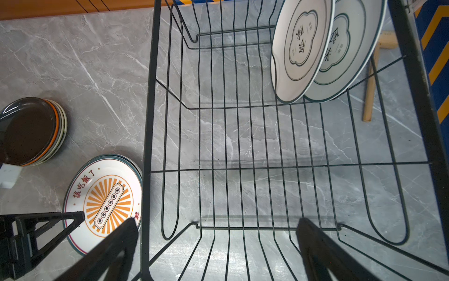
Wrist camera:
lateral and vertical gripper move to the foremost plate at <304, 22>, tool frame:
right by 5 inches, up by 5 inches
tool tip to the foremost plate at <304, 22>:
12 inches
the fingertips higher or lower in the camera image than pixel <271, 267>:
higher
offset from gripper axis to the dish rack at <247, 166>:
right by 2 inches, down by 4 inches
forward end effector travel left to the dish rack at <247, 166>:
8 inches
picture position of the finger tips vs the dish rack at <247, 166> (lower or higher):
lower
